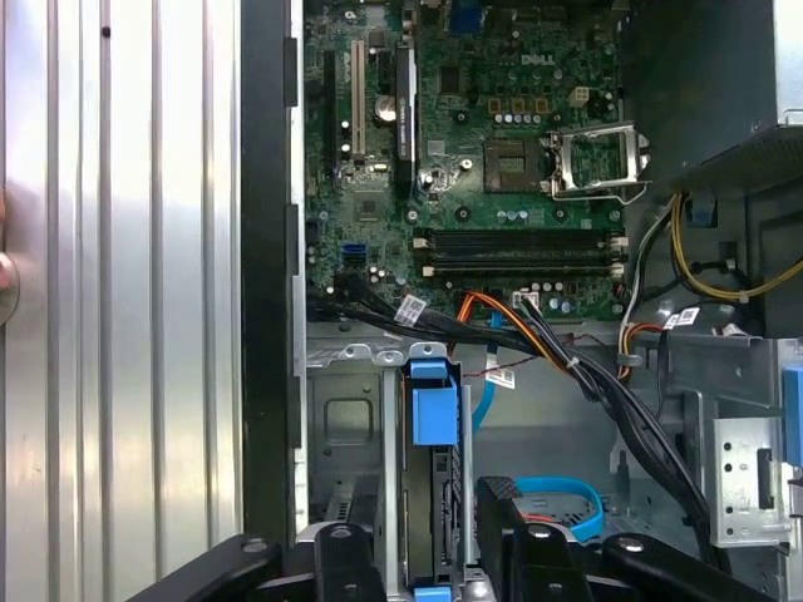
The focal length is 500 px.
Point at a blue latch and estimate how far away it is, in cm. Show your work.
Pixel: (436, 419)
Opposite edges: (433, 361), (436, 445)
Span in the image = √((436 - 433)² + (445 - 361)²) = 84 px
Actual span ≈ 4.0 cm
Distance = focal length · actual span / span in the image = 500 · 4.0 / 84 = 23.8 cm
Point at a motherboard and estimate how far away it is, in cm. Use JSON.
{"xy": [442, 100], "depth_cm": 38.1}
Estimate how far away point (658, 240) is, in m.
0.388
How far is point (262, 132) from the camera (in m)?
0.216
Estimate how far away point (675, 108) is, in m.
0.326
